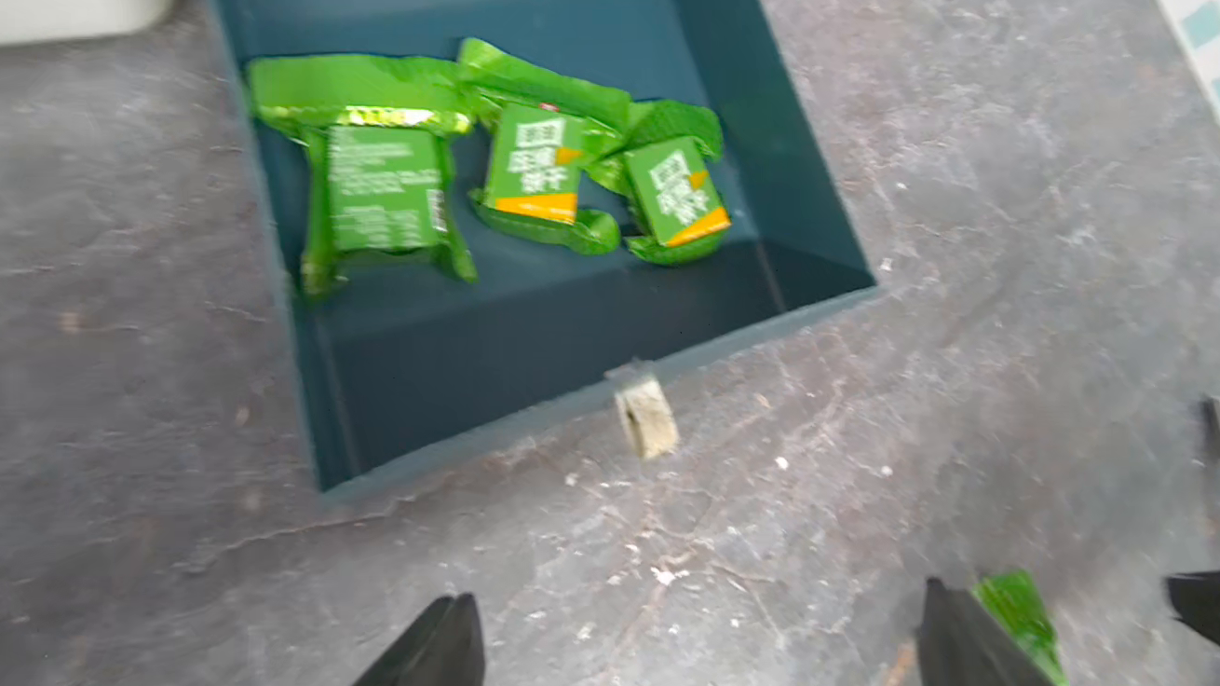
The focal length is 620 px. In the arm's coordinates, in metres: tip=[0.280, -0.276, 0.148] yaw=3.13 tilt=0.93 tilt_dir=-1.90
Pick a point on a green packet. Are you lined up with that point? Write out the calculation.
Green packet: pixel (380, 173)
Going straight down, the gripper lands at: (535, 596)
Error right in the image ≈ -0.068 m
Error up in the image ≈ 0.126 m
Image right, in the arm's axes = (cos(yaw), sin(yaw)) = (cos(3.13), sin(3.13)) = (-1.000, 0.012)
Image up, in the arm's axes = (-sin(yaw), cos(yaw)) = (-0.012, -1.000)
Move = error right * image right + error up * image up = -0.068 * (-1.000, 0.012) + 0.126 * (-0.012, -1.000) = (0.066, -0.127) m
New position = tip + move = (0.280, -0.276) + (0.066, -0.127) = (0.346, -0.403) m
Length of the move = sqrt(0.066^2 + (-0.127)^2) = 0.143 m
Lined up (within 0.02 m)? 0.143 >= 0.02, so no
